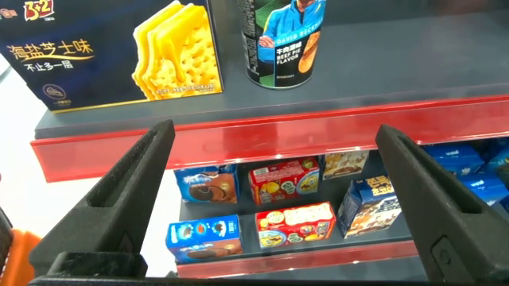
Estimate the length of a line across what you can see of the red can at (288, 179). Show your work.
Real size ≈ 16.1 cm
Edge pixels: (251, 187), (319, 173)
Apparent size = √((319 - 251)² + (187 - 173)²) = 69 px
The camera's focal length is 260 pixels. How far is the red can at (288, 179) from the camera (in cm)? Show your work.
Distance = focal length · real size / apparent size = 260 · 16.1 / 69 = 60.7 cm
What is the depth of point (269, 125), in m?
0.247
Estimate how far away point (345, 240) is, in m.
0.568
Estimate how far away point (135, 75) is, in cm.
24.5
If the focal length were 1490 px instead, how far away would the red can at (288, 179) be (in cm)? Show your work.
Distance = focal length · real size / apparent size = 1490 · 16.1 / 69 = 347.7 cm
